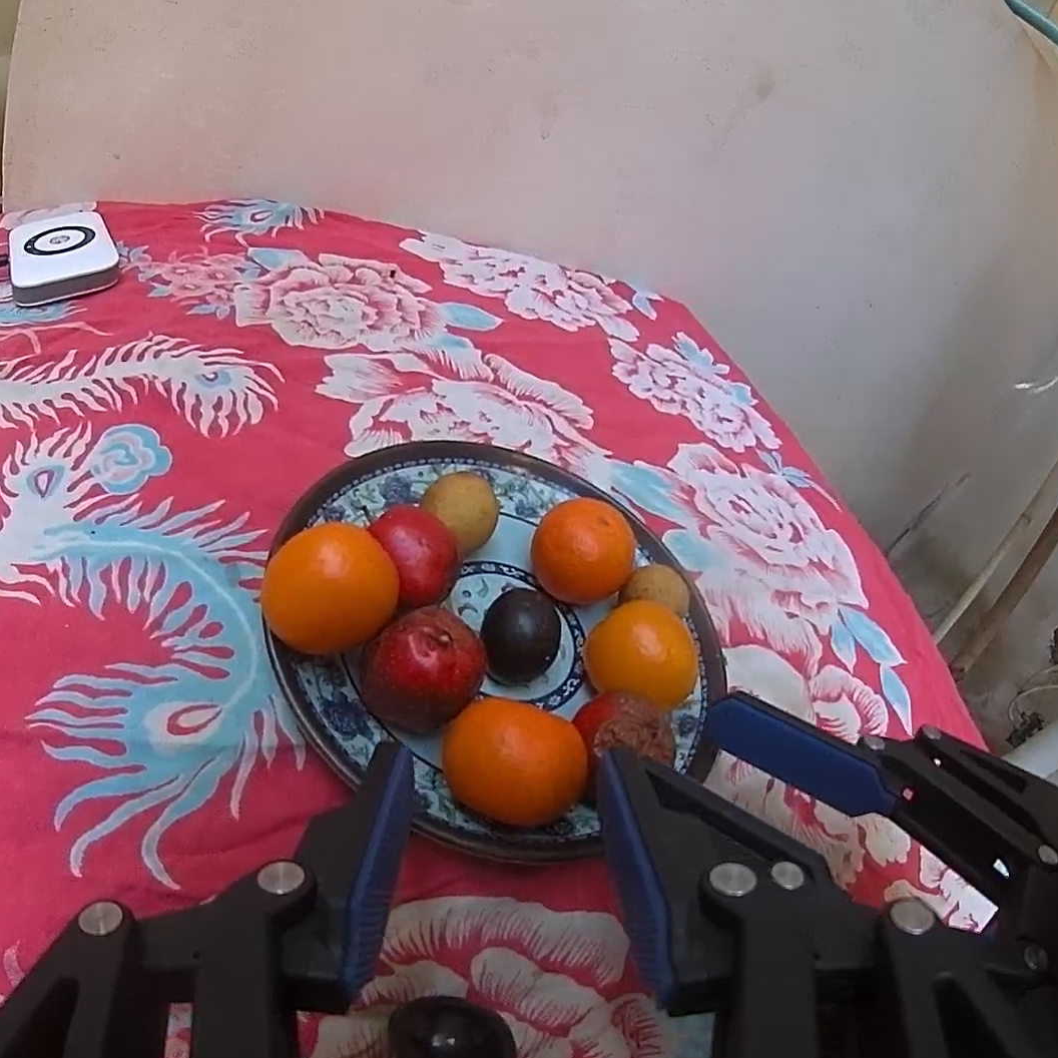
The real-world width of the wrinkled red fruit at 424,667 is close to 3.2 centimetres.
Of the dark fruit at 452,1047 and the red flowered cloth, the camera is closer to the dark fruit.
